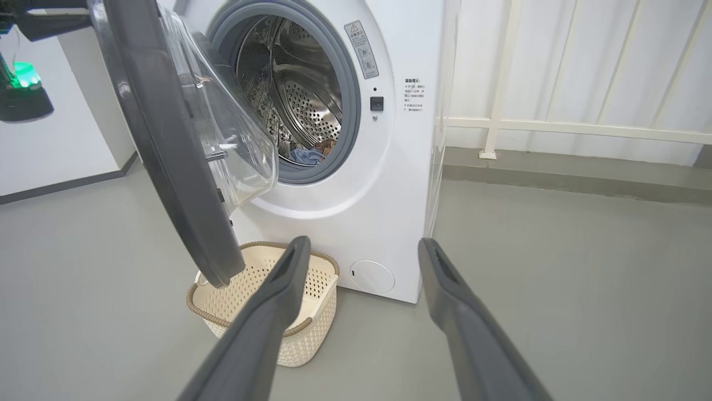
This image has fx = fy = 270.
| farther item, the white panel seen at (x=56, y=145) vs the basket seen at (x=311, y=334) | the white panel |
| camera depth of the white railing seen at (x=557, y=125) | 1025 millimetres |
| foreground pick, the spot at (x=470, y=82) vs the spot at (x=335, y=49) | the spot at (x=335, y=49) |
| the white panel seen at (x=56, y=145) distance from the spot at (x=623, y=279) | 2280 millimetres |
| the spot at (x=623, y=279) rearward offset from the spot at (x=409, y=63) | 260 millimetres |
